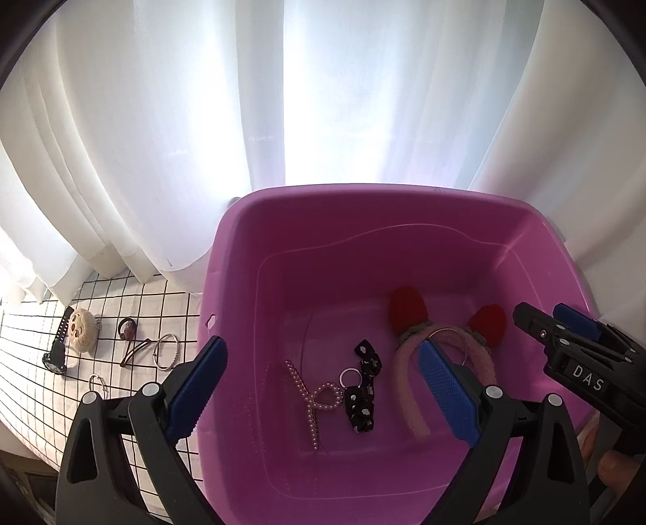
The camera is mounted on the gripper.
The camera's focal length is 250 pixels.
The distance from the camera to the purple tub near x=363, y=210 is 21 cm.
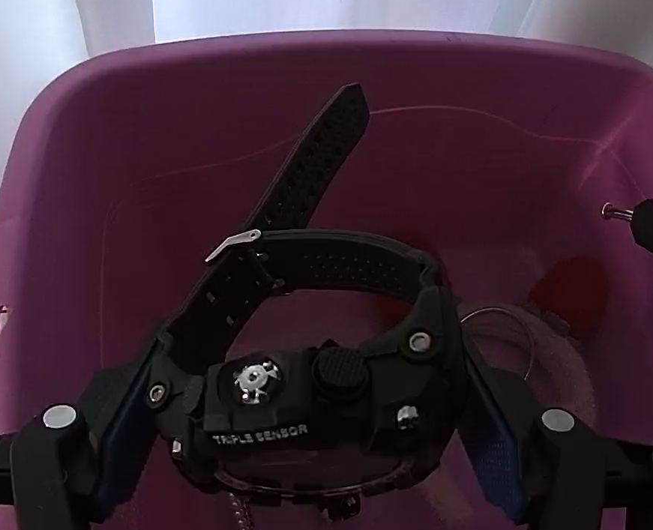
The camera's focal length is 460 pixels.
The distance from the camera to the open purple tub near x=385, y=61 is 19 cm.
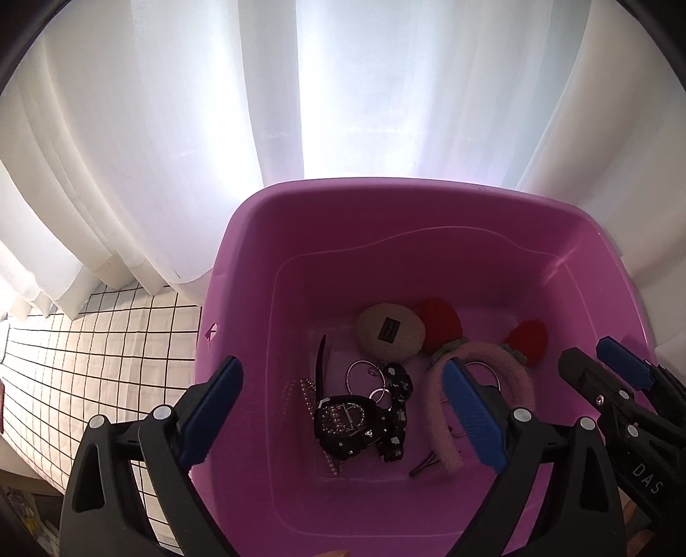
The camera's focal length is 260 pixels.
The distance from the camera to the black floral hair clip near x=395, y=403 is 26 cm.
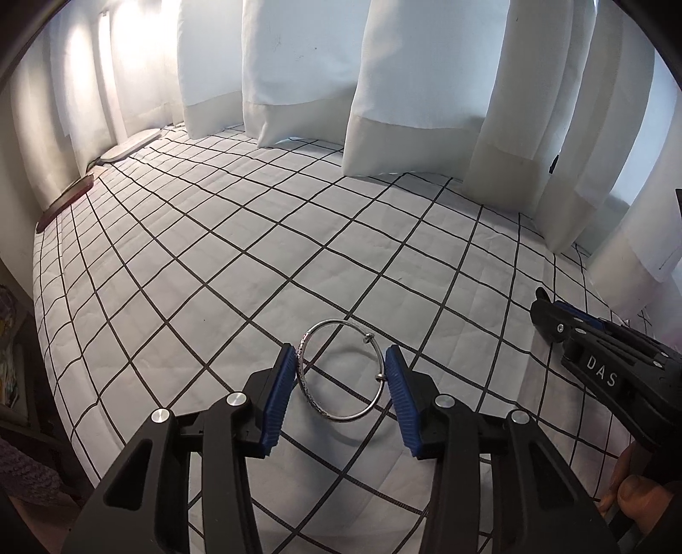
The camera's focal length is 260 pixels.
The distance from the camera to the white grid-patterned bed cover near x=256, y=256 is 19 cm.
